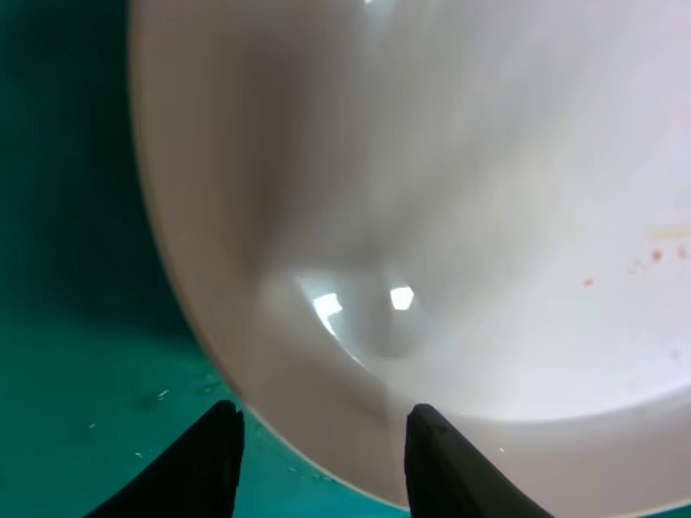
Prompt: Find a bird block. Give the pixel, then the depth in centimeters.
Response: bird block not found

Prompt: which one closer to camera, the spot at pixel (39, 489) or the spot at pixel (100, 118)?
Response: the spot at pixel (100, 118)

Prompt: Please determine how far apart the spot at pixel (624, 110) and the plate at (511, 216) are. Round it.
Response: 3 centimeters

